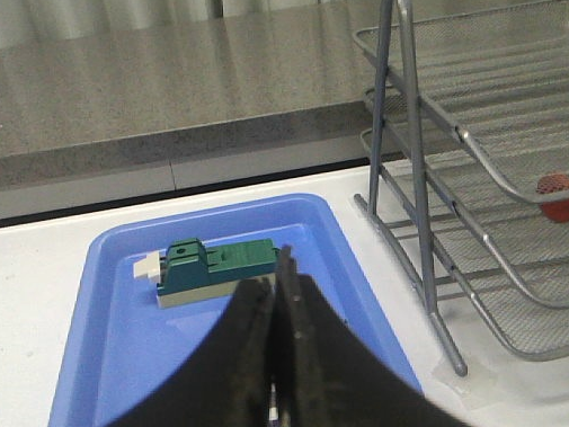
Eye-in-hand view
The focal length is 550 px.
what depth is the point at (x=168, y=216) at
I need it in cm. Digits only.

61.8

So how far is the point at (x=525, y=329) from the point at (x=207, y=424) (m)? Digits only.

0.428

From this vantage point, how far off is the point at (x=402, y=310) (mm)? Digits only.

502

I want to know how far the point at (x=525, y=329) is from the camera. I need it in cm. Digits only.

44.3

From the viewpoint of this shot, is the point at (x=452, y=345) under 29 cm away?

no

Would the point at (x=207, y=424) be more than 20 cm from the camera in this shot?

no

